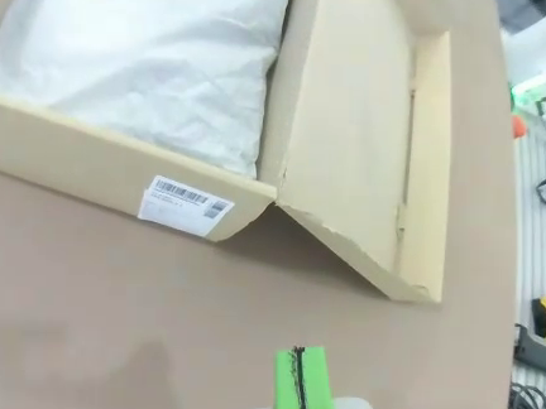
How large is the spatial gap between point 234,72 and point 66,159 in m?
0.126

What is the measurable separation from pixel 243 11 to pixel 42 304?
10.28 inches

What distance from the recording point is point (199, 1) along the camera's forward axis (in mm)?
304

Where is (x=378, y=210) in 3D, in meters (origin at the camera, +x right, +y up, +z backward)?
(0.092, -0.004, -0.392)

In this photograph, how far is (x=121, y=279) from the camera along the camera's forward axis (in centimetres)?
31.5

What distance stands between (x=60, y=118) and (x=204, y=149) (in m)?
0.089

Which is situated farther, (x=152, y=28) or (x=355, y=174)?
(x=355, y=174)

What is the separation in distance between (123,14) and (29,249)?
0.567 feet

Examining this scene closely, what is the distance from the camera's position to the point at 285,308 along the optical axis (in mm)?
363

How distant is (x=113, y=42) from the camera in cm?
26.4

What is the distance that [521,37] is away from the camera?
759 mm

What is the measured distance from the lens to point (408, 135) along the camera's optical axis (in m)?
0.475

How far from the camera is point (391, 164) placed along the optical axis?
42.1 centimetres

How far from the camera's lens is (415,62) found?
522 mm

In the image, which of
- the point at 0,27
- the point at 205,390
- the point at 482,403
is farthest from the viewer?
the point at 482,403

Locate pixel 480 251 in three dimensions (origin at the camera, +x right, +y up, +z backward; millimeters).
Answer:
(236, -50, -479)

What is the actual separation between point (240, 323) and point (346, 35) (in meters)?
0.247

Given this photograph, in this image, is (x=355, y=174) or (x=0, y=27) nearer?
(x=0, y=27)

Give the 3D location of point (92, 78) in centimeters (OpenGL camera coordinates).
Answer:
(-10.8, 7.8, -25.6)

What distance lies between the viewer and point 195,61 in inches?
11.29

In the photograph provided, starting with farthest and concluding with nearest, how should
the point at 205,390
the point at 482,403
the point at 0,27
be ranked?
1. the point at 482,403
2. the point at 205,390
3. the point at 0,27

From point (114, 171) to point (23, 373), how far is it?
0.508 feet
